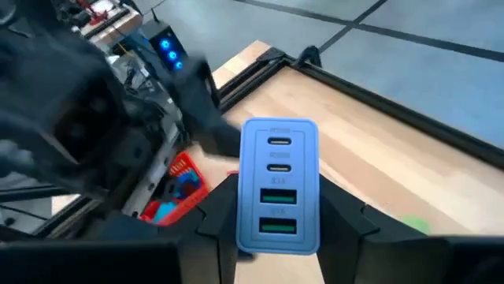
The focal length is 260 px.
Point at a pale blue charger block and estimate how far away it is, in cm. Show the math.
Location: (279, 186)
Edge pixels: (278, 117), (278, 253)
Size in pixels = 253 − 117 = 136 px
Real size ≈ 4.5 cm
Depth = focal length × real size / size in pixels = 260 × 4.5 / 136 = 8.6 cm
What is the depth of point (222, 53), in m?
2.608
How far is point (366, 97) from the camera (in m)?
0.500
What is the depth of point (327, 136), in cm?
49.0
